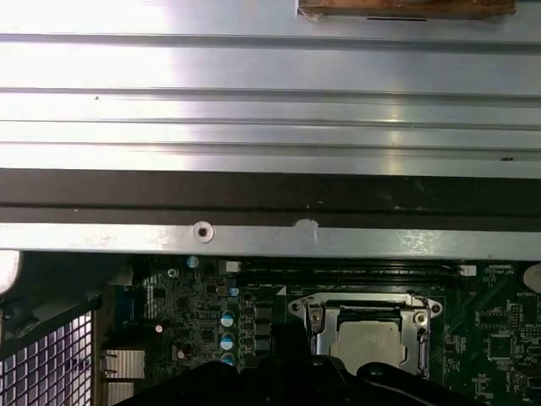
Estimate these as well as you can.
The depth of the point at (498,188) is 7.3 centimetres.
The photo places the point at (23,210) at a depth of 7.4 centimetres.
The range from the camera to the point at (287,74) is 24.9 centimetres.
